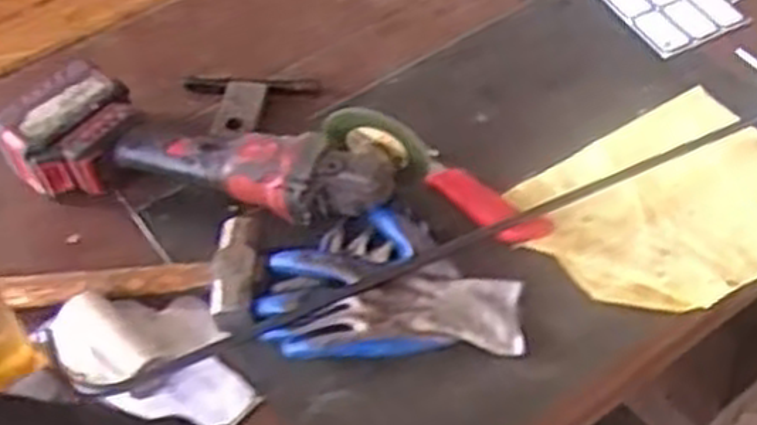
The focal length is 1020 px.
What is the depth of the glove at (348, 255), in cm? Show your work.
Opposite edges: (257, 300), (520, 298)
Actual size ≈ 22.3 cm
Size in pixels = √((520 − 257)² + (300 − 298)²) = 263 px
Depth = focal length × actual size / size in pixels = 1020 × 22.3 / 263 = 86.5 cm
